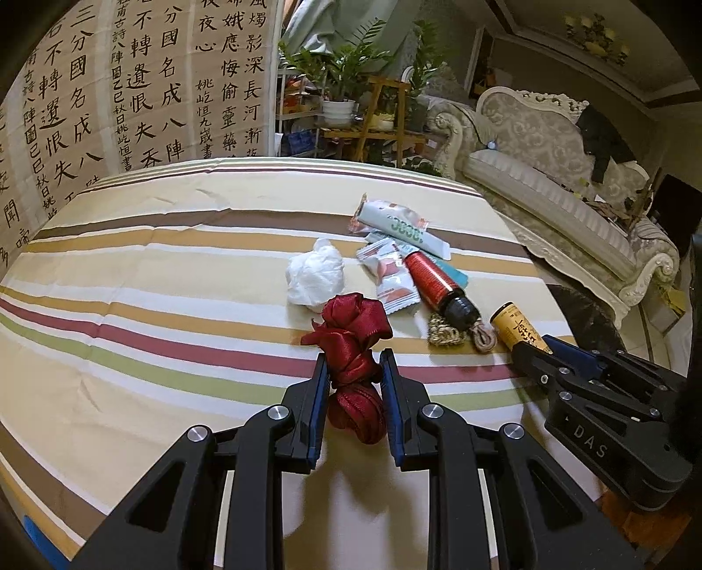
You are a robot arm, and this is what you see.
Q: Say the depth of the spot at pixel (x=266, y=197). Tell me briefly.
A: Approximately 10.8 in.
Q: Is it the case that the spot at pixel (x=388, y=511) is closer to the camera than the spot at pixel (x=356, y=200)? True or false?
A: True.
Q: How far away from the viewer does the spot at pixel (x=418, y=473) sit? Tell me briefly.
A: Looks like 4.4 in.
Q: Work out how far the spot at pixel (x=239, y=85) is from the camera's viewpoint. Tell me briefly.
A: Roughly 26.1 in from the viewpoint.
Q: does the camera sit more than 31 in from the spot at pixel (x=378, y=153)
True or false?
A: True.
